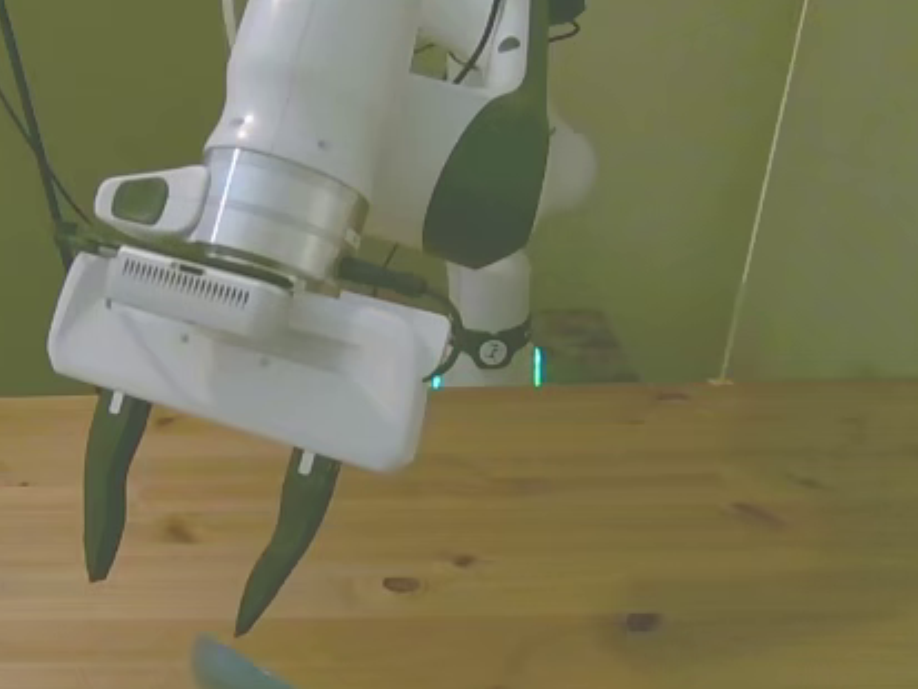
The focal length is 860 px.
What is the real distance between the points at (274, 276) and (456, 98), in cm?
15.7
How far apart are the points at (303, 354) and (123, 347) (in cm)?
9.6
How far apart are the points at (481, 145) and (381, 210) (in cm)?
6.5
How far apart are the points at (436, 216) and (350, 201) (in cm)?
8.6
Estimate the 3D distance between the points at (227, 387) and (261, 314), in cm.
3.9
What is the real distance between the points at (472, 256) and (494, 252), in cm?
1.4
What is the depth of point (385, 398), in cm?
39.9
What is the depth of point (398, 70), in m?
0.410
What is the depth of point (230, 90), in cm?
41.2
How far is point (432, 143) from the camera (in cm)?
46.5
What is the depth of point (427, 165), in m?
0.467
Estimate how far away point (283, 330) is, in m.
0.416
